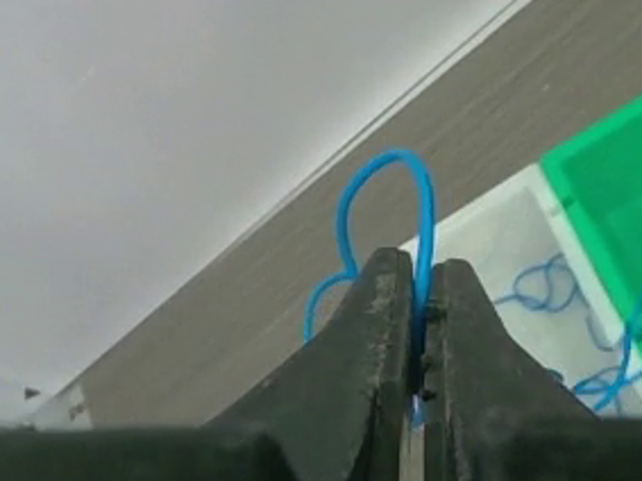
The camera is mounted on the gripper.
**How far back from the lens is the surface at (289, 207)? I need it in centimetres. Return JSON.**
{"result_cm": 76}

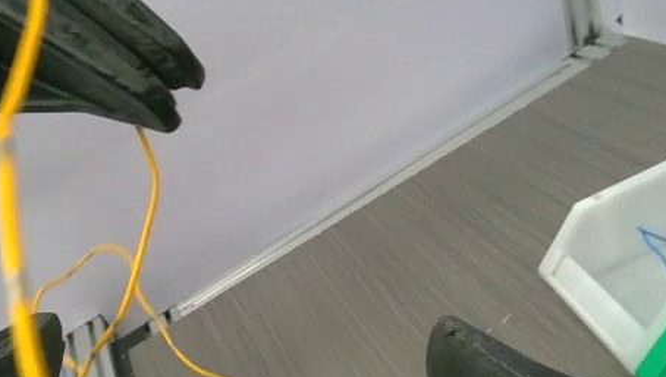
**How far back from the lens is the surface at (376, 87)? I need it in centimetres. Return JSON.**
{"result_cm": 81}

